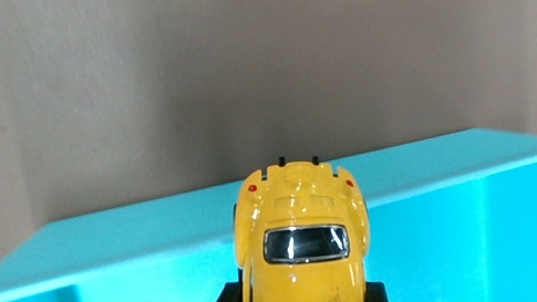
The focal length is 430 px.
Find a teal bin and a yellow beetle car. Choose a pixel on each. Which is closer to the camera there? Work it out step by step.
Teal bin: pixel (493, 221), depth ≈ 33.7 cm
Yellow beetle car: pixel (300, 210), depth ≈ 14.1 cm
Depths: 14.1 < 33.7
Closer to the camera: yellow beetle car
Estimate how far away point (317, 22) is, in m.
0.27
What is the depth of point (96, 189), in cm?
24.4
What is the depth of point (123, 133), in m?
0.24
